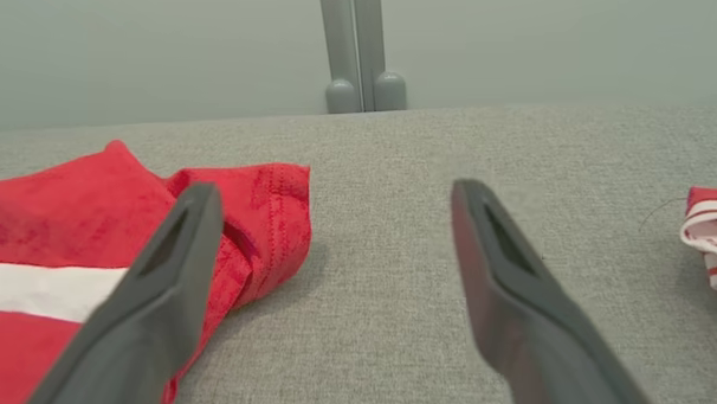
Say which is more distant from the camera: the surface at <98, 222> or the surface at <388, 260>. surface at <388, 260>
Where along the depth axis is the surface at <66, 145>, counting from the camera? Use centimetres. Leave out the unit. 41.4
Given the surface at <156, 47> and the surface at <160, 320>, return the one farther from the camera. surface at <156, 47>
Which has the lower depth value, the surface at <569, 348> or the surface at <36, 11>? surface at <569, 348>
Tell me how far it is between the surface at <98, 222> and the surface at <156, 47>. Use centimetres. Leave out the unit. 51.7
Measure the straight-line distance from the surface at <388, 260> to the surface at <569, 348>. Use centimetres. Leave out the unit. 20.1
